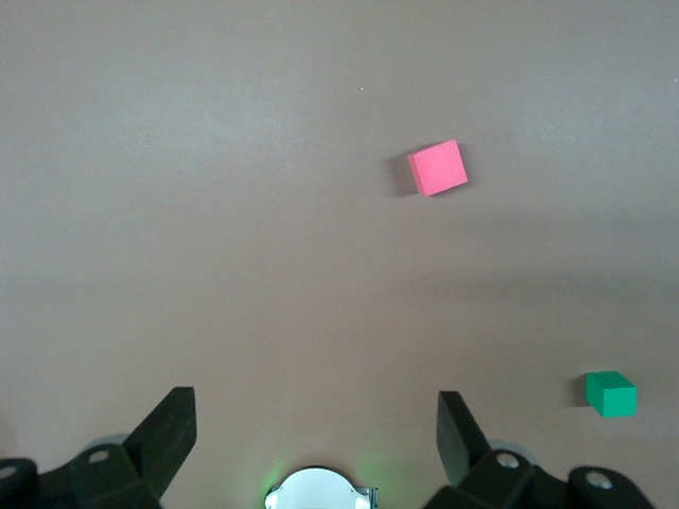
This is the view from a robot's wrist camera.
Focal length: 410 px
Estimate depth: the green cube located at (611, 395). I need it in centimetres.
Around 62.7 cm.

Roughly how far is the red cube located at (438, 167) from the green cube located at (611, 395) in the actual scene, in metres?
Around 0.445 m.

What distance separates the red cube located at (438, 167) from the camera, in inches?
Around 21.6 in.

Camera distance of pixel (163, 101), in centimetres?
Around 60.0 cm.

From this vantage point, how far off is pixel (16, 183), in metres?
Around 0.636 m.

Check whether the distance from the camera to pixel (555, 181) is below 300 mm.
No.

